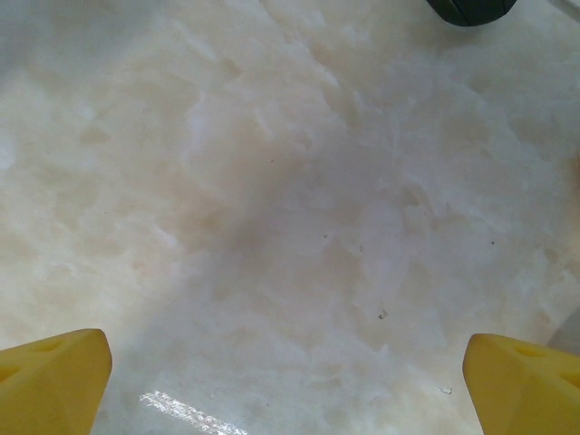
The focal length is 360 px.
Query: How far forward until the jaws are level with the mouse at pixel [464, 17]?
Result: About 6.2 in
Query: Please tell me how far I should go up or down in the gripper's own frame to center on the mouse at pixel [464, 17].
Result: Up by 3.4 in
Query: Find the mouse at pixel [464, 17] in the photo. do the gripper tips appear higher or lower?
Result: Lower
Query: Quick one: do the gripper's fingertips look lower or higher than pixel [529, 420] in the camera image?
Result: Higher
